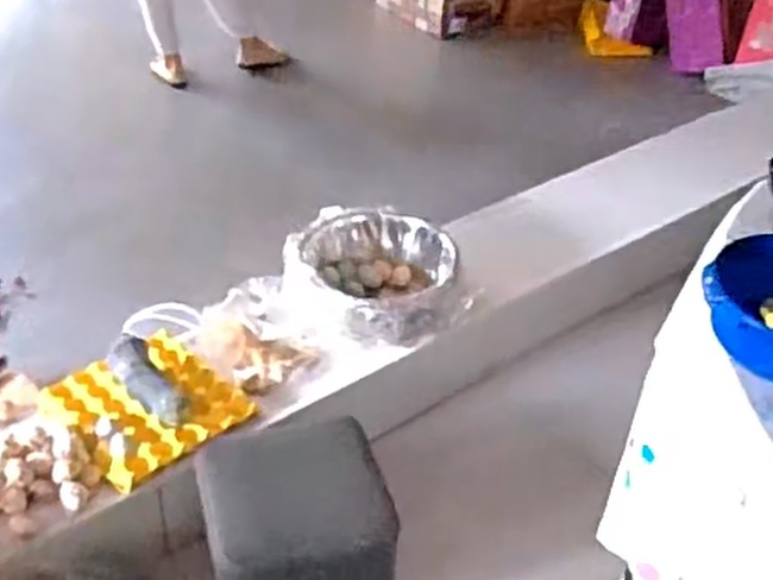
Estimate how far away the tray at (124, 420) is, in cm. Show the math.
Endpoints: (101, 476), (242, 391)
Real size ≈ 29.6 cm
Apparent size = √((242 − 101)² + (476 − 391)²) = 165 px
Focal length ≈ 950 px
Depth = focal length × real size / apparent size = 950 × 29.6 / 165 = 170.4 cm
